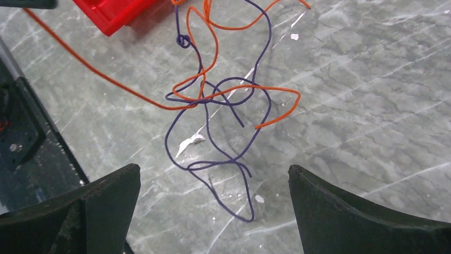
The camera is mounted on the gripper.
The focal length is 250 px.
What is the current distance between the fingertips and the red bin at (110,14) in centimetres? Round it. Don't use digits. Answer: Twenty-one centimetres
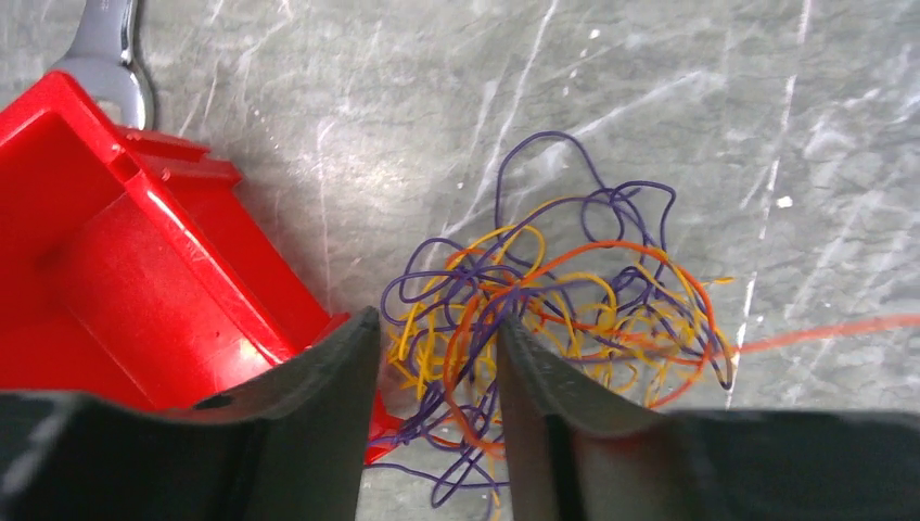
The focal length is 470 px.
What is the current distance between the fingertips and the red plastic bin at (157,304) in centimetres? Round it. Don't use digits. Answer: Sixteen centimetres
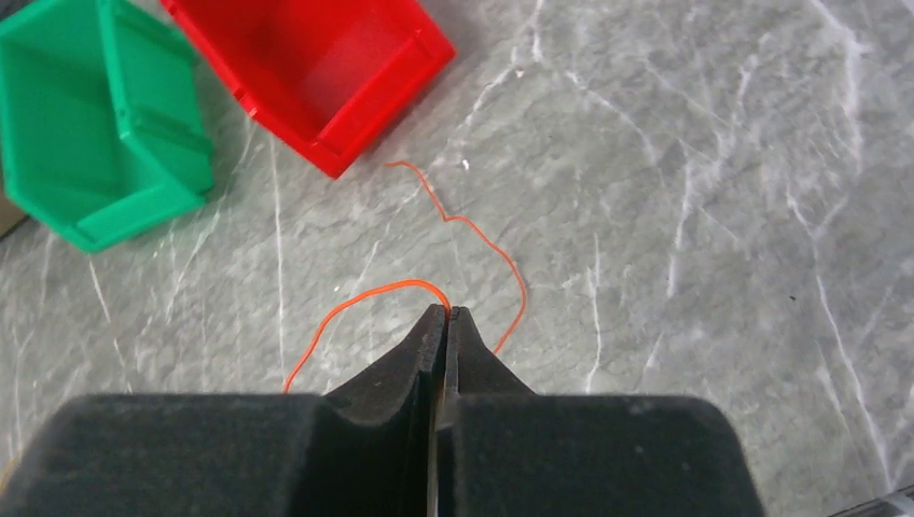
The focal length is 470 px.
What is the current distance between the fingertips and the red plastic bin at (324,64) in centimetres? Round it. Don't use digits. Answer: Twenty-nine centimetres
